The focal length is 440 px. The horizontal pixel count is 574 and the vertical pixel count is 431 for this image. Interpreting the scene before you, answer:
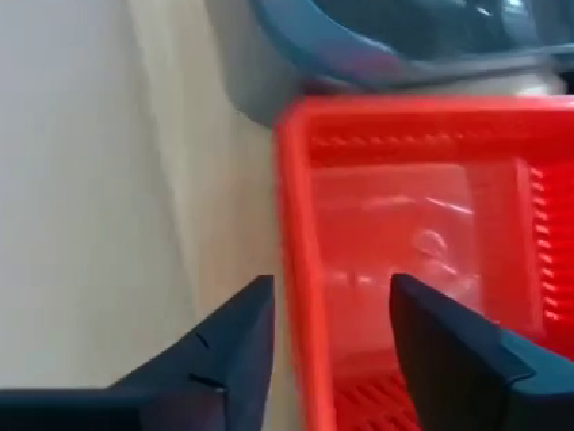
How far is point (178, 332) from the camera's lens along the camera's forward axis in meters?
0.222

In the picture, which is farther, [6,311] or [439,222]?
[439,222]

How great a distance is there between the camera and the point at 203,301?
22.7 centimetres

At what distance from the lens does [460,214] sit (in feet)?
0.819

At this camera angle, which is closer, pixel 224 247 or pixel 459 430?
pixel 459 430

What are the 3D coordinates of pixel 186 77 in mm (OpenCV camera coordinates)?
(-52, -71, 233)

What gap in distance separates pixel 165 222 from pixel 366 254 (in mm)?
104

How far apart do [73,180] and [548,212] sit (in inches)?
10.19

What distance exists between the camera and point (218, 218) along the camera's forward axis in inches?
9.13

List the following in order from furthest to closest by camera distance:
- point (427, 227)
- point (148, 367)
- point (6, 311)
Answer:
1. point (427, 227)
2. point (6, 311)
3. point (148, 367)

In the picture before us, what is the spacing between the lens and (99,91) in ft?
0.726

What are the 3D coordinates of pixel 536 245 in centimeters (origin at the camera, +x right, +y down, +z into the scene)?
(15.0, 1.8, 25.7)

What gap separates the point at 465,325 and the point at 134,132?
19.3 centimetres

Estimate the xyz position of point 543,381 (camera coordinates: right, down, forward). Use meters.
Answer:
(0.034, 0.022, 0.056)

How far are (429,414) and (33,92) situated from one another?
21.9cm

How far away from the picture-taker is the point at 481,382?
0.063m

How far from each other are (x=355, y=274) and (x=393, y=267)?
0.073 ft

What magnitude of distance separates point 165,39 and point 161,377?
0.210 metres

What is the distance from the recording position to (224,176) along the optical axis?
23.4 centimetres

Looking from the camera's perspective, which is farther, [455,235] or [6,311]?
[455,235]

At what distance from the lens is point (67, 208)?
213 mm

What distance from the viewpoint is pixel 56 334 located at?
0.679 ft

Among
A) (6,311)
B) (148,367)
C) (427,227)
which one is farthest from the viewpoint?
(427,227)
